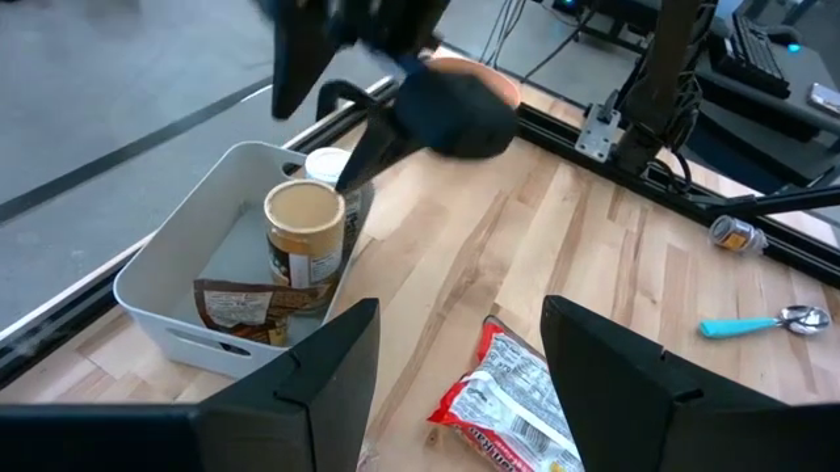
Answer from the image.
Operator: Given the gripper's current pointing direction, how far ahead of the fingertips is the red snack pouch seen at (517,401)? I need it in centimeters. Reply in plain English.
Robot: Only counting the approach direction, the red snack pouch seen at (517,401) is forward of the fingertip plane by 17.6 cm.
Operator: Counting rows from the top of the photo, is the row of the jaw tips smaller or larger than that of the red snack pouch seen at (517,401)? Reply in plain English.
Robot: The row number is smaller for the jaw tips.
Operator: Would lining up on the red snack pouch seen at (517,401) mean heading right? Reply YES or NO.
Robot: YES
